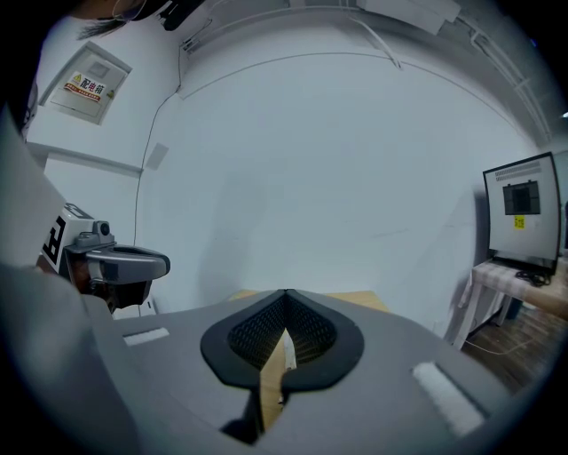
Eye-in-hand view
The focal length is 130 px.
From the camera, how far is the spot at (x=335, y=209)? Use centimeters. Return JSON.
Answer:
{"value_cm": 52.5}
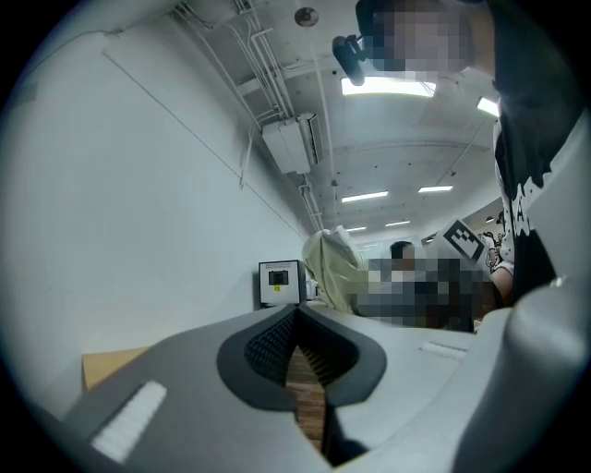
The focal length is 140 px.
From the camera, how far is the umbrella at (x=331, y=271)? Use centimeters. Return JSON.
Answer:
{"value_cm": 16.5}
